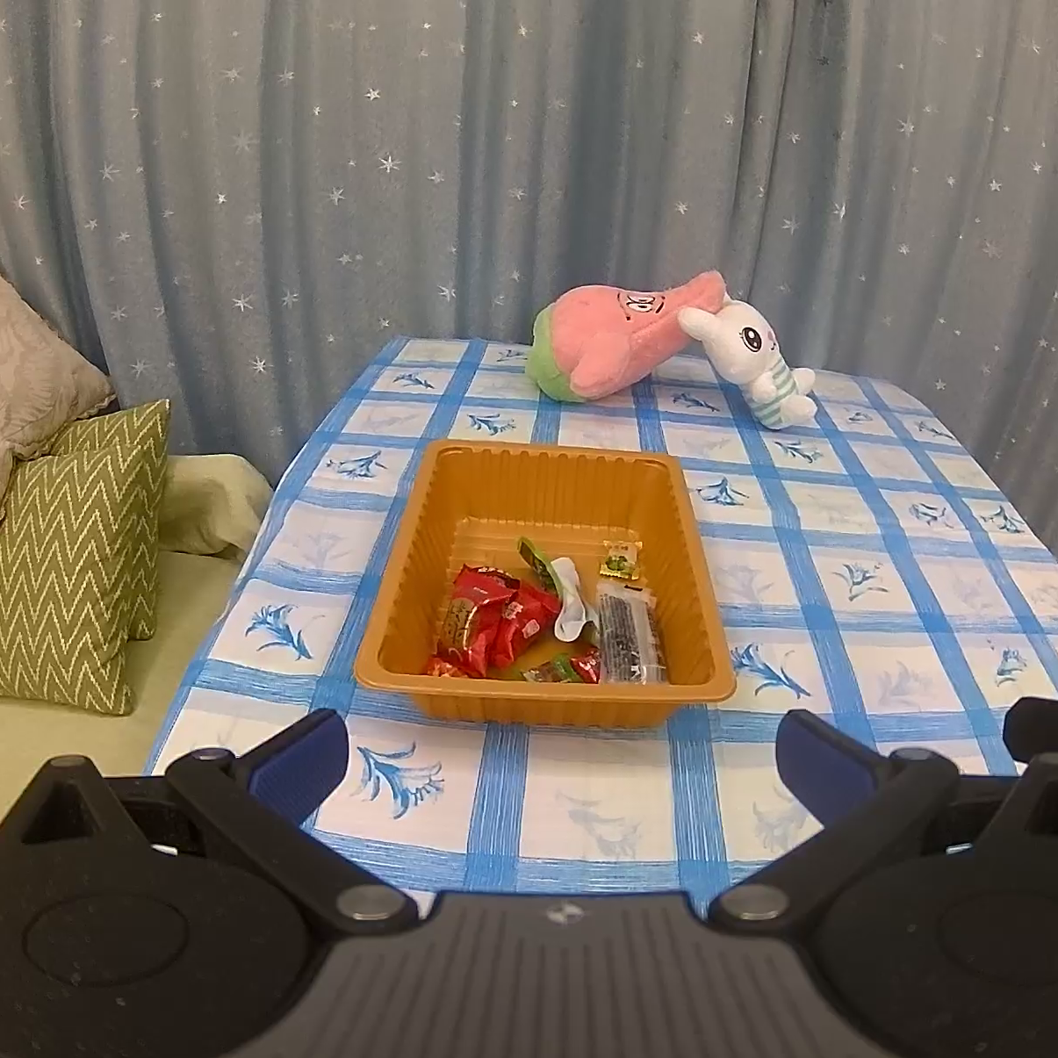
The orange tray is roughly 21.5 cm across.
The snack packets sits 43.7 cm from the camera.
